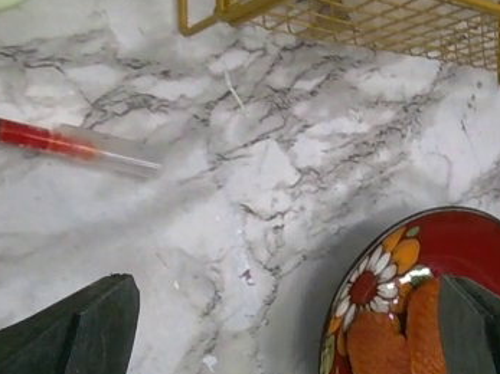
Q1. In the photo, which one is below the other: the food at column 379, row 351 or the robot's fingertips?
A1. the food at column 379, row 351

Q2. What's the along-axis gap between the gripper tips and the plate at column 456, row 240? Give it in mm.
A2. 118mm

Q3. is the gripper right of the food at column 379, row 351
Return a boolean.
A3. false

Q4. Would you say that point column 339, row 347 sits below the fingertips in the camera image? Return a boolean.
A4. true

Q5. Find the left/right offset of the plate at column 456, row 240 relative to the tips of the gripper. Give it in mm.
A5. right 90mm

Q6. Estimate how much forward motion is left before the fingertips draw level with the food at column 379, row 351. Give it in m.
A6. 0.056m

